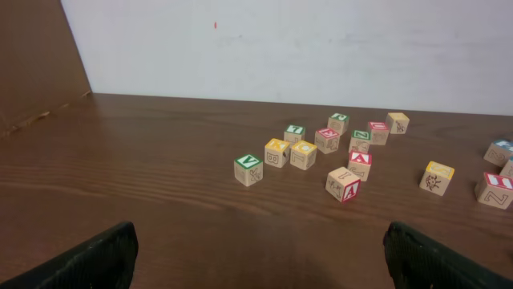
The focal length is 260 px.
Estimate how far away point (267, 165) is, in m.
0.405
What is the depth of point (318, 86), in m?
0.587
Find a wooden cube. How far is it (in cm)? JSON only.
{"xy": [248, 164], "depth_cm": 35.7}
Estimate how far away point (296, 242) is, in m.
0.286
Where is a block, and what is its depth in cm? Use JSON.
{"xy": [494, 188], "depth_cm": 31.9}
